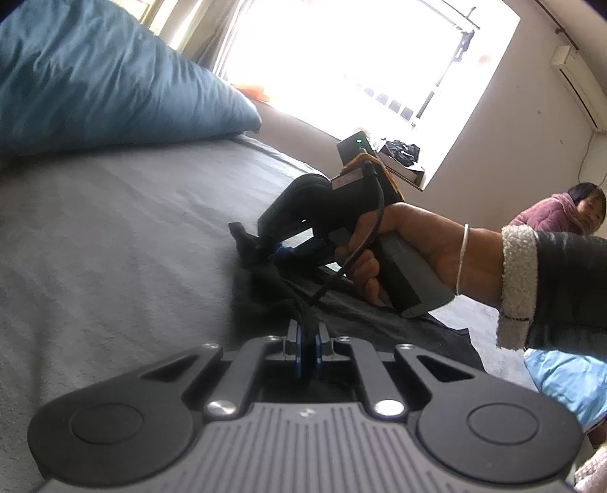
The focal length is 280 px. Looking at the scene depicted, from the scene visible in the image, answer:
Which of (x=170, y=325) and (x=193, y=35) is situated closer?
(x=170, y=325)

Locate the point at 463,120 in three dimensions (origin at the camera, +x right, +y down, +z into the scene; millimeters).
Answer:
(1042, -929, 1508)

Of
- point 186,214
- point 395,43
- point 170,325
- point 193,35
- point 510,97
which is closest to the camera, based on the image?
point 170,325

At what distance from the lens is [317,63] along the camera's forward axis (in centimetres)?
185.0

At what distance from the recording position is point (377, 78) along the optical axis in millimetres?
1944

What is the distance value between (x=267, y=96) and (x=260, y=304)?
65.94 inches

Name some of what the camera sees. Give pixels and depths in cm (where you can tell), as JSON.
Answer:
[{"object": "blue pillow", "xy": [95, 83], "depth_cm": 26.0}, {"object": "bright window", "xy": [360, 68]}, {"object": "seated person", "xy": [562, 212]}]

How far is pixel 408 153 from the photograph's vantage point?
188.6cm

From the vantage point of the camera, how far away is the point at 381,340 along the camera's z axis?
32.6cm

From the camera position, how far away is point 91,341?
0.518 feet

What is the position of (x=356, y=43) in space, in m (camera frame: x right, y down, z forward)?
(0.408, -1.759, 1.785)

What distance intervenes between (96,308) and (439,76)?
8.945 feet

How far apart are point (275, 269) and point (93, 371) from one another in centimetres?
21.6

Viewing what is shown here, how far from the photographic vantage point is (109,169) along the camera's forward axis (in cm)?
33.3

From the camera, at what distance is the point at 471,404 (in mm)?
55

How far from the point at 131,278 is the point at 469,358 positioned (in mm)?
474

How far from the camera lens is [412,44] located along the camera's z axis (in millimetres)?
1773

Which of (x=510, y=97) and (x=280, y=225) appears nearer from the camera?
(x=280, y=225)
